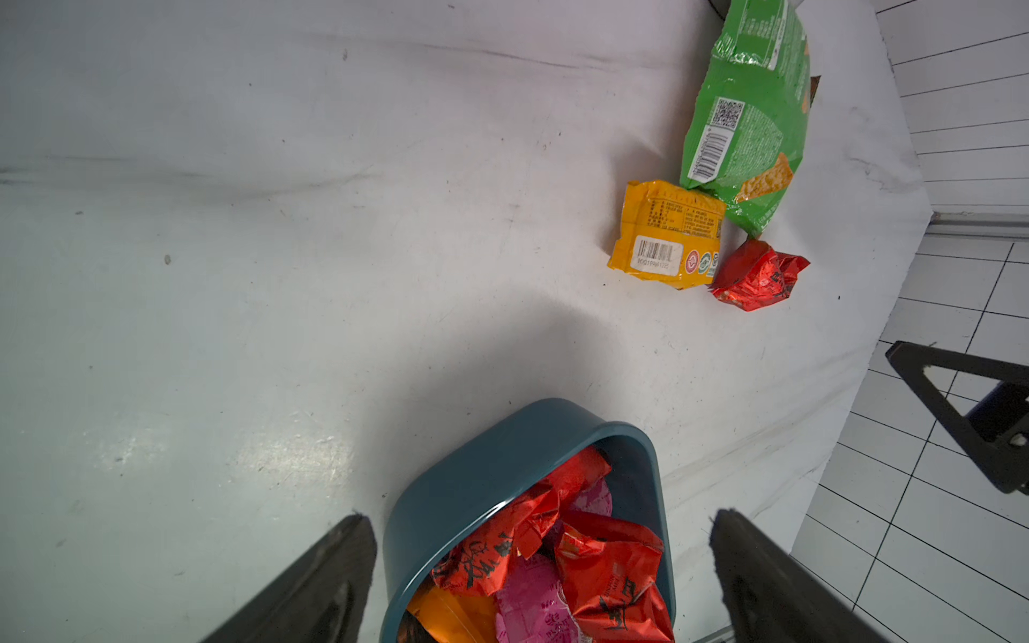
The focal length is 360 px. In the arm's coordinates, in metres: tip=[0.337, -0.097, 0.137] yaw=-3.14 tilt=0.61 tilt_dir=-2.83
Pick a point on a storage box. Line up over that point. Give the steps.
Storage box: pixel (473, 473)
Where the gripper would land: (399, 368)
Offset right in the image ≈ 0.022 m
Offset up in the image ≈ -0.047 m
Image right, in the arm's axes = (cos(yaw), sin(yaw)) = (cos(-3.14), sin(-3.14)) = (-1.000, -0.002)
Image up, in the arm's axes = (-sin(yaw), cos(yaw)) = (0.002, -1.000)
Move = offset right × image right + offset up × image up = 0.022 × (-1.000, -0.002) + (-0.047) × (0.002, -1.000) = (-0.022, 0.047) m
Target = tip + move = (0.337, -0.097) + (-0.022, 0.047) = (0.315, -0.050) m
Length of the move = √((-0.022)² + 0.047²) = 0.052 m
Lined up to begin with (within 0.02 m)? 0.052 ≥ 0.02, so no
